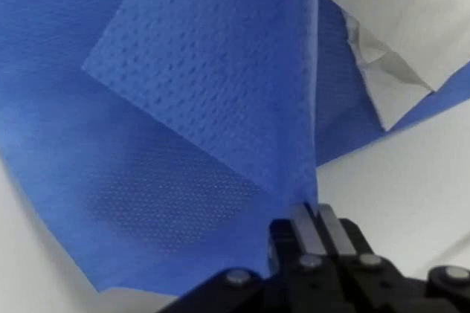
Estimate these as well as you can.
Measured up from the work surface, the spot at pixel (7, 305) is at 0.0 centimetres.
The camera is 28.4 centimetres above the work surface.
